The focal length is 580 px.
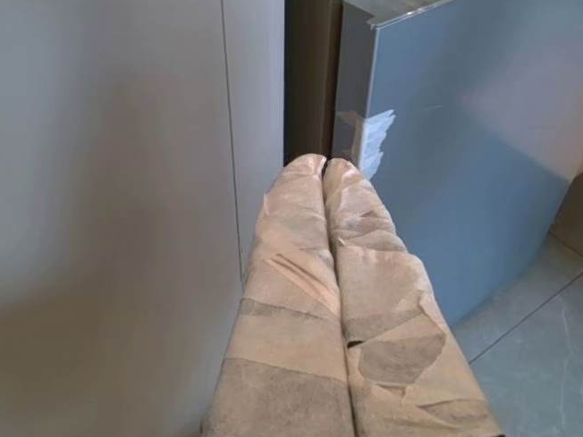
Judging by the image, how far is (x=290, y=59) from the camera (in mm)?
614

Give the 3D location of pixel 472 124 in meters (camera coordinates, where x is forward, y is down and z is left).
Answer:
(0.724, -0.116, -0.219)

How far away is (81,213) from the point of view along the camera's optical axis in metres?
0.524

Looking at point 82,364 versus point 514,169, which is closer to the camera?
point 82,364

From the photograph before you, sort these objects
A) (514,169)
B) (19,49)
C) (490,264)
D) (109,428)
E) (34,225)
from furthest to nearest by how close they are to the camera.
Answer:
(490,264) → (514,169) → (109,428) → (34,225) → (19,49)

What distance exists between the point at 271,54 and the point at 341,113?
9.7cm

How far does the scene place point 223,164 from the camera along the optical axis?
0.612m

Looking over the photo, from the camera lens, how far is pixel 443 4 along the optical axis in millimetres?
547

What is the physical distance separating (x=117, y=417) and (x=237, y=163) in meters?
0.391

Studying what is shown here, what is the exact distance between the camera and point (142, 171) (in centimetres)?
54.2

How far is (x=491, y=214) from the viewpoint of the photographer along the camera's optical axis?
0.954m

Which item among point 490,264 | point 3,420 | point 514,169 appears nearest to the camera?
point 3,420

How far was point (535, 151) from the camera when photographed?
910mm

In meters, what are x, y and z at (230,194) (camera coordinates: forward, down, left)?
(0.647, -0.028, 0.069)

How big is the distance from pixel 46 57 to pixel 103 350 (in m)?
0.366

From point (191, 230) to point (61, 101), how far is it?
230mm

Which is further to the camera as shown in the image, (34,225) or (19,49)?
(34,225)

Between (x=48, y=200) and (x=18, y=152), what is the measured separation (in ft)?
0.192

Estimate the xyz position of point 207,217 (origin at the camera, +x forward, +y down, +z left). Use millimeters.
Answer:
(644, -2, 94)

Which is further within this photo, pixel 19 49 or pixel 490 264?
pixel 490 264

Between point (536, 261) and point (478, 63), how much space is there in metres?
0.824

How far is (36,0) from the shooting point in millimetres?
387

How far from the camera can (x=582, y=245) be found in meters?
1.384
